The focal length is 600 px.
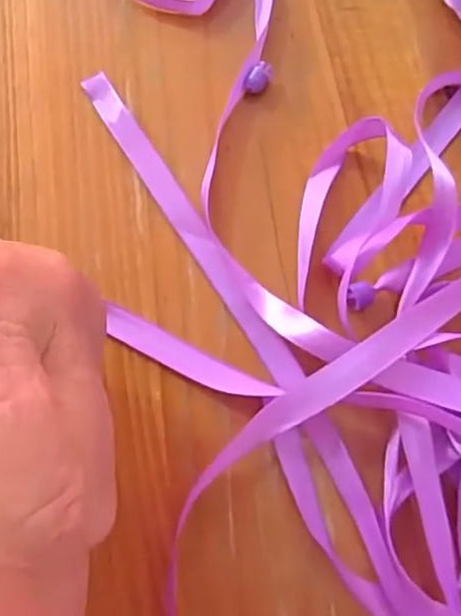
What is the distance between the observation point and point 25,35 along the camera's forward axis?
0.739 ft

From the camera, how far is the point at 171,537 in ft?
0.670

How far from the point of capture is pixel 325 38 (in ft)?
0.752

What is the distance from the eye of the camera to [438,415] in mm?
192

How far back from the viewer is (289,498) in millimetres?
208

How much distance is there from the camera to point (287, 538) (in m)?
0.207

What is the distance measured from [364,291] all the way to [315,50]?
0.323 feet

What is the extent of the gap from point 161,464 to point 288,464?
4.0cm

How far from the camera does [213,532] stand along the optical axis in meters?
0.206

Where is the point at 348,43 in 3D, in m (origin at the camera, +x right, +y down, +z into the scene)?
(0.049, -0.109, 0.231)

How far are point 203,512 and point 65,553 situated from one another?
0.099 meters

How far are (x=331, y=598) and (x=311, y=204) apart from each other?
12.0cm

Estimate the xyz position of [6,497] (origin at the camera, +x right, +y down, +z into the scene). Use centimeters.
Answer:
(-3.6, 2.8, 10.6)

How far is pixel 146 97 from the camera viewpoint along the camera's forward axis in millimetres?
224

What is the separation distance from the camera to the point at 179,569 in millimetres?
203

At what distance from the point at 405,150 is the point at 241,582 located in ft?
0.467

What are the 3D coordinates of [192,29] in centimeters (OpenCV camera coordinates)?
(-1.6, -11.5, 22.9)

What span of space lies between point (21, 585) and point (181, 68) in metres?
0.180
